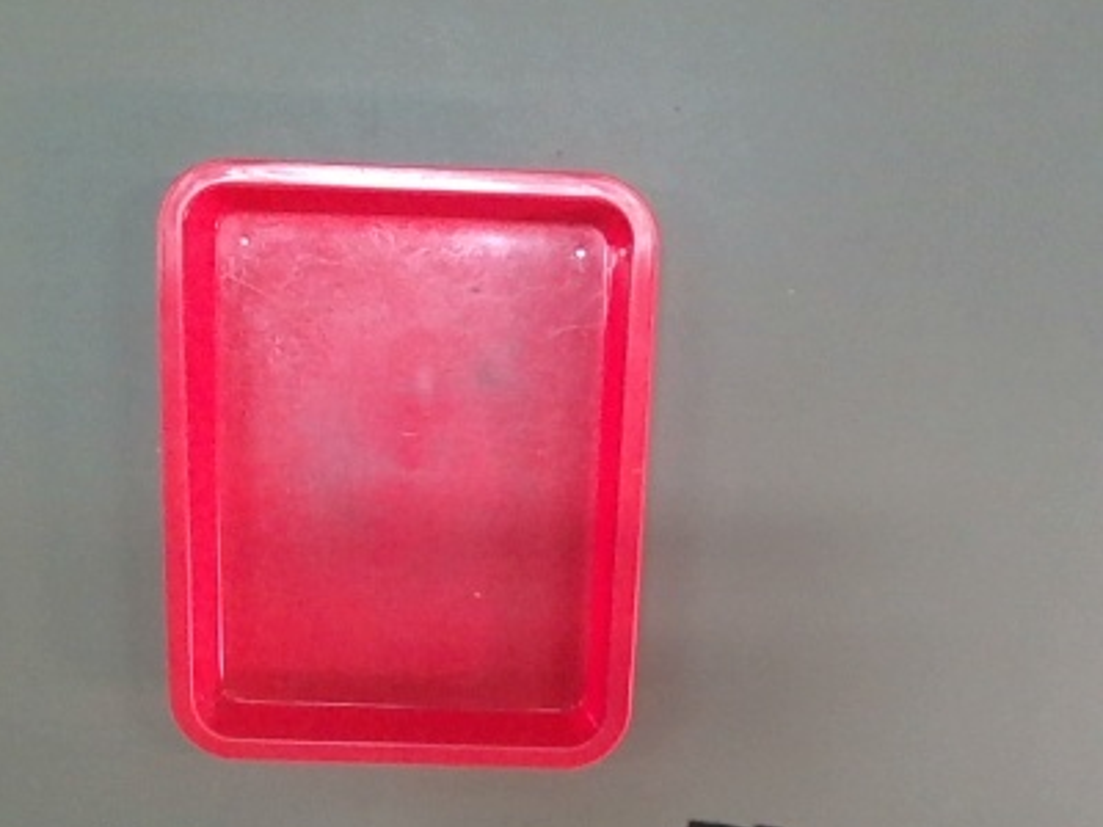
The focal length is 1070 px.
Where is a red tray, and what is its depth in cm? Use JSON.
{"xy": [412, 351], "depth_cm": 60.1}
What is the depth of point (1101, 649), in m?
0.642
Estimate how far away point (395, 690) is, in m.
0.639
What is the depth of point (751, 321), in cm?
60.1
